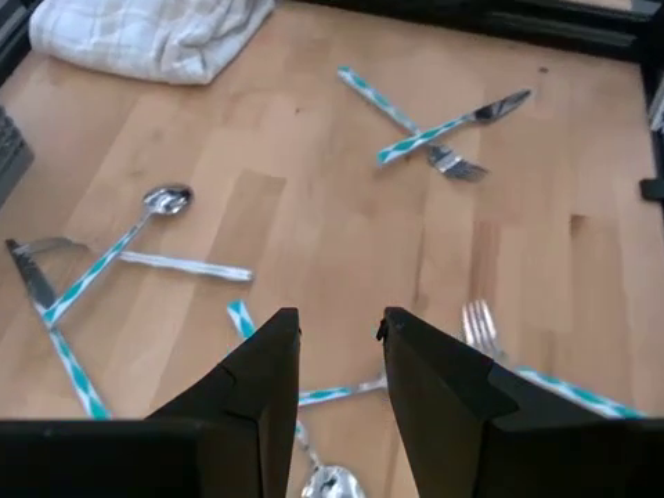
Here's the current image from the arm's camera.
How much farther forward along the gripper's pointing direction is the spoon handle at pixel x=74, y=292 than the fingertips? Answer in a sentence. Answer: It's 231 mm.
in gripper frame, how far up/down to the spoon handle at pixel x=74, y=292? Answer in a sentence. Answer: You'd move 97 mm down.
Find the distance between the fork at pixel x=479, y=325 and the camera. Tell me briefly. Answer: Maybe 383 mm.
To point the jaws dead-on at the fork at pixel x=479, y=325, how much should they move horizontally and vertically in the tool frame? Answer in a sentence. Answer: The gripper should go 145 mm right and 133 mm down.
